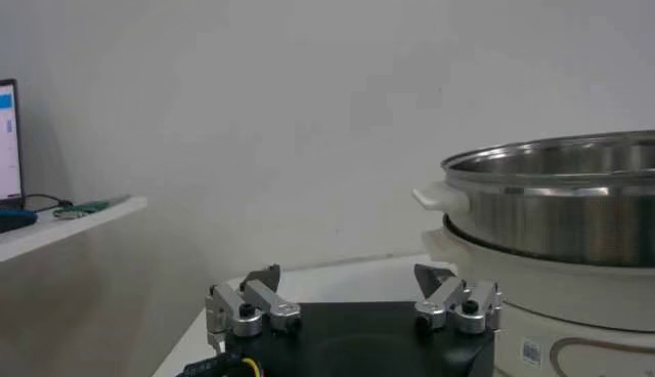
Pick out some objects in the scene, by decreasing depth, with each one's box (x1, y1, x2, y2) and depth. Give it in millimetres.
- laptop: [0, 79, 24, 208], 614 mm
- dark blue object: [0, 209, 38, 233], 438 mm
- white electric cooker: [413, 131, 655, 377], 265 mm
- stainless steel steamer pot: [413, 131, 655, 266], 250 mm

